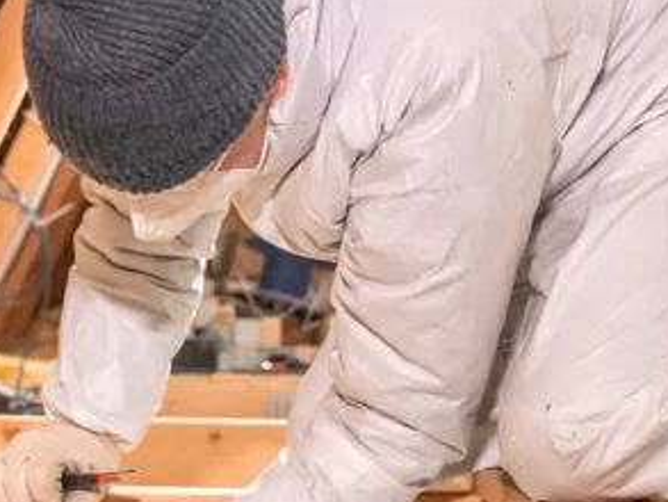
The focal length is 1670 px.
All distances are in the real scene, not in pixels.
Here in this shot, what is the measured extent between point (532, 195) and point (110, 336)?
545mm

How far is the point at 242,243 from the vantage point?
5334 millimetres

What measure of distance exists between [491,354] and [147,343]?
478mm

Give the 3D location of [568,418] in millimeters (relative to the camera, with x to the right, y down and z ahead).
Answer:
(209, 150, 1490)

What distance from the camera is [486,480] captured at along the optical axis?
1.74 m

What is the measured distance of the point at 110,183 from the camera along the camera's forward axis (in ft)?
4.27

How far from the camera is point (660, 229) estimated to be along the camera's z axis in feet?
4.90

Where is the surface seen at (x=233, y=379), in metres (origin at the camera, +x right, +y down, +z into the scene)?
(-0.21, 0.27, 3.53)

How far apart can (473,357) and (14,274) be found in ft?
13.9

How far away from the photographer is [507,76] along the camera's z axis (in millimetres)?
1346

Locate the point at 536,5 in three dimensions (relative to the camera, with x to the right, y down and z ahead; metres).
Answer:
(0.17, -0.21, 1.41)

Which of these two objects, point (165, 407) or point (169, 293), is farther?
point (165, 407)

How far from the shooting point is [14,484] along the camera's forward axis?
1.62 meters

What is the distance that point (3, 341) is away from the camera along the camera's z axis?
5.32 metres

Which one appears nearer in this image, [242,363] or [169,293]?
[169,293]

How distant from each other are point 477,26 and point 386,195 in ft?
0.51

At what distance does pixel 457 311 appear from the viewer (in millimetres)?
1328

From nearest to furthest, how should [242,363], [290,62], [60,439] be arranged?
1. [290,62]
2. [60,439]
3. [242,363]

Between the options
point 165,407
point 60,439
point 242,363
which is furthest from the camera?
point 242,363

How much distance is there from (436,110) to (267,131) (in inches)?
5.4

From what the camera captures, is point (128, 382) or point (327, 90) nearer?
point (327, 90)

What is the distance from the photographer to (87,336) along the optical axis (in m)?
1.72

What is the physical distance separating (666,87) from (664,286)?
187mm
